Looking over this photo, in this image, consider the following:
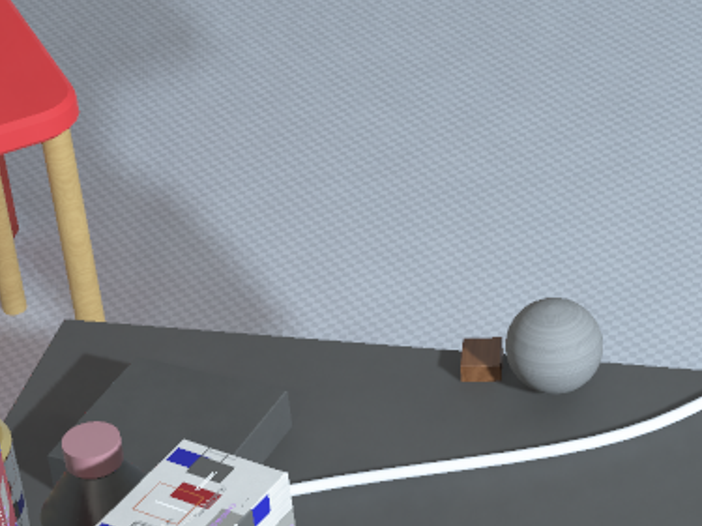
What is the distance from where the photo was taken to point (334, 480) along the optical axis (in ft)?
4.793

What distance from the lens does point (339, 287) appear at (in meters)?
2.827

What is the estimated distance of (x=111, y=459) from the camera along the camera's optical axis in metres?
1.274

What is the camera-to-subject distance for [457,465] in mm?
1463

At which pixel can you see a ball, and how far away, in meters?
(555,345), 1.482 meters

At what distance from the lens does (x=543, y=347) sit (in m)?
1.483

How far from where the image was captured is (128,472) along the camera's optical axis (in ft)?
4.230

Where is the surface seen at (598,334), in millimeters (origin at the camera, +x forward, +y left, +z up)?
(1498, -143, -41)

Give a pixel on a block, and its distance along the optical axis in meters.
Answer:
[482, 360], 1.533 meters

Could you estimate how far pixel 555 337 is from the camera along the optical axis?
58.37 inches

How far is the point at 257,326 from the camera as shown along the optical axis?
2.779m

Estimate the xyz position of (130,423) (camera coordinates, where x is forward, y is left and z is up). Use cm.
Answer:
(148.7, 12.9, -9.4)
